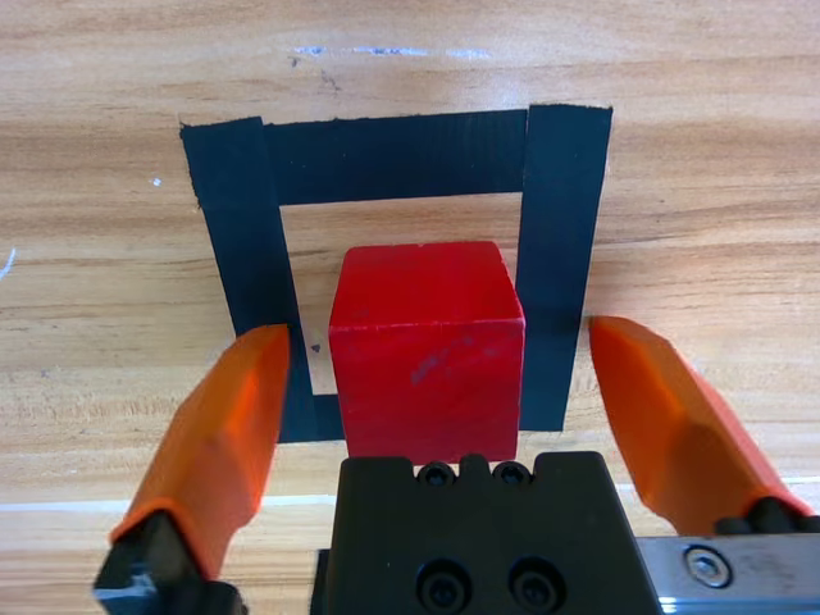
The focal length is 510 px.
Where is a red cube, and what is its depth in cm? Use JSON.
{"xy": [428, 317], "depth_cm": 10.0}
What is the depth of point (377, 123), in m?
0.119
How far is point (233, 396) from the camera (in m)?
0.104
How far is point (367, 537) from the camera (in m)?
0.067
